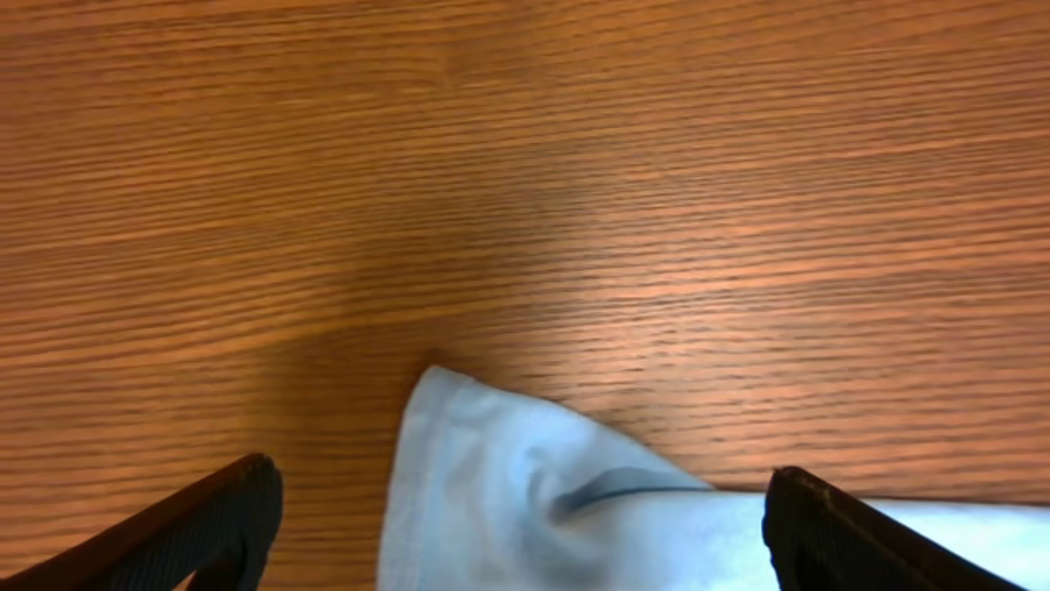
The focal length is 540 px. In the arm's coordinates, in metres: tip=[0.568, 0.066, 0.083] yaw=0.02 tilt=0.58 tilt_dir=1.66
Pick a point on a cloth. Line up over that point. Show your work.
Cloth: pixel (537, 506)
Going straight down, the gripper lands at: (533, 429)
Error right in the image ≈ 0.001 m
Error up in the image ≈ -0.025 m
Image right, in the arm's axes = (cos(yaw), sin(yaw)) = (cos(0.02), sin(0.02)) = (1.000, 0.020)
Image up, in the arm's axes = (-sin(yaw), cos(yaw)) = (-0.020, 1.000)
Move = error right × image right + error up × image up = 0.001 × (1.000, 0.020) + (-0.025) × (-0.020, 1.000) = (0.002, -0.025) m
New position = tip + move = (0.568, 0.066) + (0.002, -0.025) = (0.570, 0.041) m
Distance to move = √(0.002² + (-0.025)²) = 0.025 m
Lined up before the move (within 0.02 m)? 0.025 ≥ 0.02, so no
